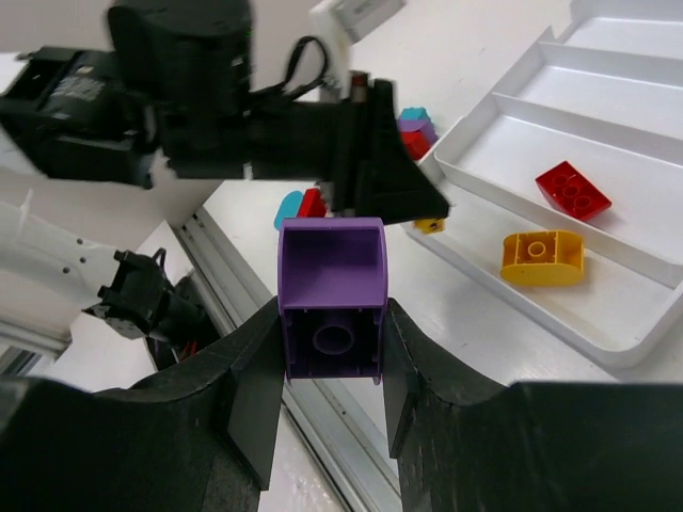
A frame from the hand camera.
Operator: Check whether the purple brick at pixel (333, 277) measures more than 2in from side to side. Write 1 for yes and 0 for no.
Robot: 0
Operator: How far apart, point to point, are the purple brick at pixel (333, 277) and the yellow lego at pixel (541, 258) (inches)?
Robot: about 10.2in
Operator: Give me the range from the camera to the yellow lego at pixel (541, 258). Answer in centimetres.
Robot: about 33.1cm
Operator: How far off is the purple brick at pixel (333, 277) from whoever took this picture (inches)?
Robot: about 4.9in
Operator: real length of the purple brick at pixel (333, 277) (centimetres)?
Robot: about 5.3cm
